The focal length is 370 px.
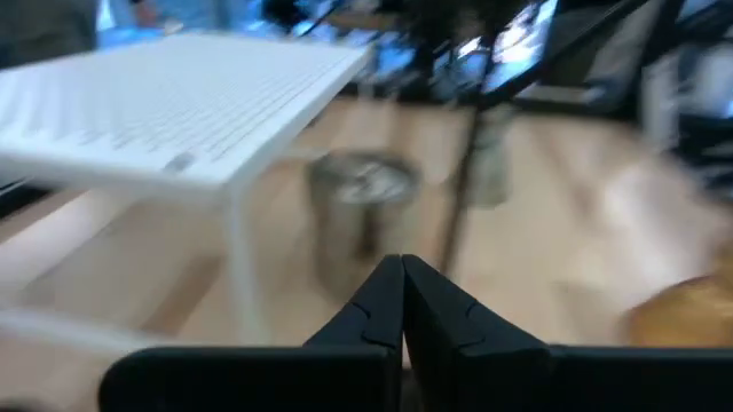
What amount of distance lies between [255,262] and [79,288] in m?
0.133

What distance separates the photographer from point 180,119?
0.691ft

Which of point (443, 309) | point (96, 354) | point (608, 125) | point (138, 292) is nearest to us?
point (443, 309)

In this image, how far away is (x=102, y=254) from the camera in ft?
1.040

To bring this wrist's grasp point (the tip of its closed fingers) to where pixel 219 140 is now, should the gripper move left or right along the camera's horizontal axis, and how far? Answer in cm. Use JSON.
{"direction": "left", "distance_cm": 8.6}

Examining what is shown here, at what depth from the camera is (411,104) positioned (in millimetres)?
648

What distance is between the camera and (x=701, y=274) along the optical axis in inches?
12.68

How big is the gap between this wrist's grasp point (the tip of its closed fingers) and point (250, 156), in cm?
9.7

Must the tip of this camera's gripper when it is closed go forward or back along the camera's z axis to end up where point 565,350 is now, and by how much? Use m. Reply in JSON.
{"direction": "back", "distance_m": 0.074}

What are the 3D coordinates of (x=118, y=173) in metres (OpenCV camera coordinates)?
(-0.111, -0.016, 0.163)

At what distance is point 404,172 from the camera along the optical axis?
26.0 cm

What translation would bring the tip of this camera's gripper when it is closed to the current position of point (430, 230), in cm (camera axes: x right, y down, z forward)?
(4.9, 0.1, 25.0)

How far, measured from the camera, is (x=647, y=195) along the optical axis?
42.9 centimetres

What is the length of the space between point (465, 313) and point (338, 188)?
7.12 inches

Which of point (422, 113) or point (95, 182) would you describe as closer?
point (95, 182)

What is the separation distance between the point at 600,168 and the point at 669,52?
12.91 inches

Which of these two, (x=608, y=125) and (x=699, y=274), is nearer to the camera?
(x=699, y=274)

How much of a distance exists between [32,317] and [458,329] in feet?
1.081

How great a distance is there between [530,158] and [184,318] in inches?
17.41

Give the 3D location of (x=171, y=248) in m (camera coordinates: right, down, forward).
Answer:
(-0.175, 0.035, 0.326)

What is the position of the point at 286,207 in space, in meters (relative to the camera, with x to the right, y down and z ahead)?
(-0.085, -0.002, 0.383)

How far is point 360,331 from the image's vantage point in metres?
0.063

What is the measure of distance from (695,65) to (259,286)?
0.750 meters

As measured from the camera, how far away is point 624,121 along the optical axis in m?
0.626

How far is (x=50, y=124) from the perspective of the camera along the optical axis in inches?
7.83

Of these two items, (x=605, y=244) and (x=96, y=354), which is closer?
(x=96, y=354)

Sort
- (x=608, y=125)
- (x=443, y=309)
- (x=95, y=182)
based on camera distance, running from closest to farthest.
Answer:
(x=443, y=309)
(x=95, y=182)
(x=608, y=125)
